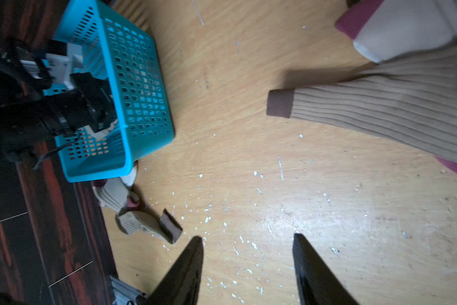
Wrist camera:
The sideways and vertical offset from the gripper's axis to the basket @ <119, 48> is 182 mm left and 85 mm up.
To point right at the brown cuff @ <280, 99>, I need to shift 40 mm right and 39 mm up.
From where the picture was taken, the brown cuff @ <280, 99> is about 197 mm away.
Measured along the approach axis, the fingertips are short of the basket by 229 mm.
